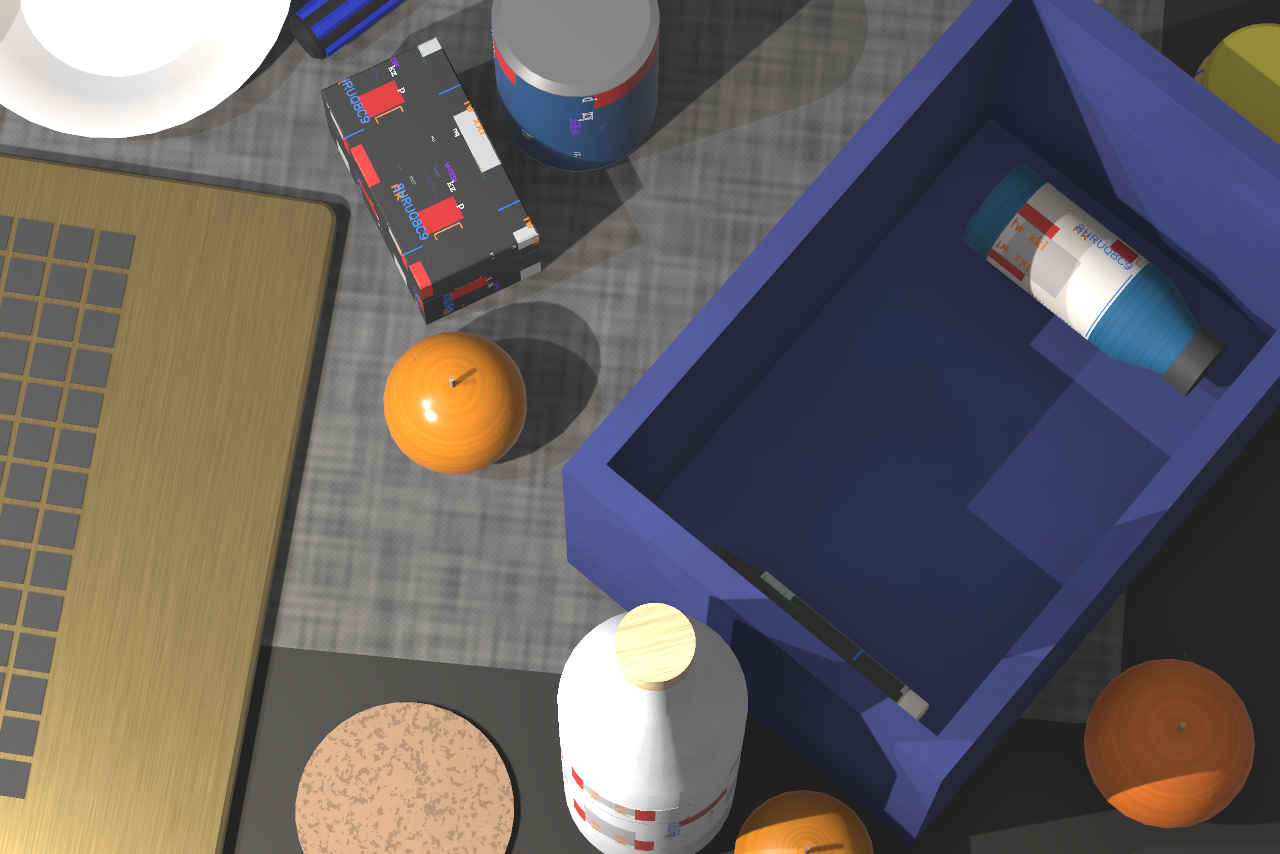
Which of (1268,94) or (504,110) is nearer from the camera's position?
(1268,94)

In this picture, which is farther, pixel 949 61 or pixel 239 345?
pixel 239 345

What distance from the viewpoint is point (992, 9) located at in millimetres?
1647

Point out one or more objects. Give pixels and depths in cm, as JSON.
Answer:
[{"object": "bottle", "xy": [1091, 279], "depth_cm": 174.5}, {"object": "can", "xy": [576, 77], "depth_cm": 170.1}]

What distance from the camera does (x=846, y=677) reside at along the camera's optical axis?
1.57 m

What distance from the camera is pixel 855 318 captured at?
1.78 m

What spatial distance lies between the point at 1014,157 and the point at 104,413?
434 mm

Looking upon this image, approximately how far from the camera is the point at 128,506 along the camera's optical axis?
5.747 feet

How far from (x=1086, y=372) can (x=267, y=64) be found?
1.332ft

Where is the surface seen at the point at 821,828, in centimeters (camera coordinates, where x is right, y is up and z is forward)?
(7.8, -17.2, 167.3)

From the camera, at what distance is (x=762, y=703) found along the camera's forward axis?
5.581ft

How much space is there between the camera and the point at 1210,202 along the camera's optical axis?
170.1cm

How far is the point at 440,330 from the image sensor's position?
178.6 cm

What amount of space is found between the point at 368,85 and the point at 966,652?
0.37 meters

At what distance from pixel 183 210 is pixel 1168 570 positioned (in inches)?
18.80

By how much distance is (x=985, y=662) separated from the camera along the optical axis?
1.74 metres

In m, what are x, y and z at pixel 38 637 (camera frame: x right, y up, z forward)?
(-0.267, -0.094, 1.735)
